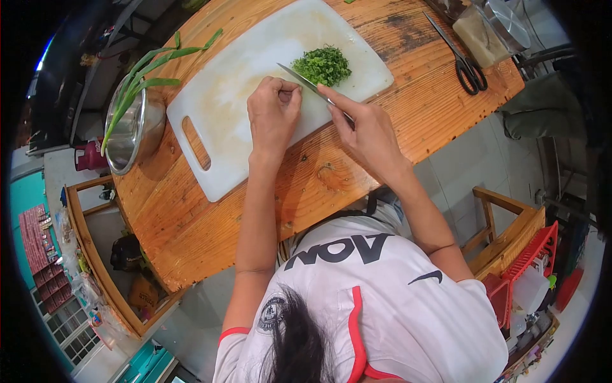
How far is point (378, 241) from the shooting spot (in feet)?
0.77

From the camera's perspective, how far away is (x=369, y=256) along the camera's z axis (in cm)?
22.1

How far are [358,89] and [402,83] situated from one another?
0.08 m

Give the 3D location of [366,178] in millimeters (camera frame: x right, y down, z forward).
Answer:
(90, -23, 305)

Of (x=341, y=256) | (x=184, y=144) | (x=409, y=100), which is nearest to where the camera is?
(x=341, y=256)

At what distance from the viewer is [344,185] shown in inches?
12.33

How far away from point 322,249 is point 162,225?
41.0 centimetres

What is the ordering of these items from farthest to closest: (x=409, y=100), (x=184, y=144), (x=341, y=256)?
1. (x=184, y=144)
2. (x=409, y=100)
3. (x=341, y=256)

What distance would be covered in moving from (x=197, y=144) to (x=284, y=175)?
0.622 feet

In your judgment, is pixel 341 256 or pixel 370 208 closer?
pixel 341 256

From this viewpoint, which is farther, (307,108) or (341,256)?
(307,108)

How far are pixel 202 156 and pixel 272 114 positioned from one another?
0.20m

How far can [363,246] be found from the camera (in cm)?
23.7

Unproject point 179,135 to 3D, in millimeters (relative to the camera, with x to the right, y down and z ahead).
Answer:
(-267, -117, 323)

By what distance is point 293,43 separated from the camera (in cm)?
26.2

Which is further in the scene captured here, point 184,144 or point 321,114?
point 184,144

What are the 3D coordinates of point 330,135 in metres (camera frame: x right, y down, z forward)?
(0.032, -0.091, 0.301)

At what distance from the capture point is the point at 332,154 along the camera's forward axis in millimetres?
306

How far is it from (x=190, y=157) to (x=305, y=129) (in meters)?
0.23

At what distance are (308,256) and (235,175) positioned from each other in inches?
7.35

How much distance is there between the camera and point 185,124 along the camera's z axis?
1.067 feet

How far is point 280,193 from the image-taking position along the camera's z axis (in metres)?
0.33

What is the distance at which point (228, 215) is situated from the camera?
13.93 inches
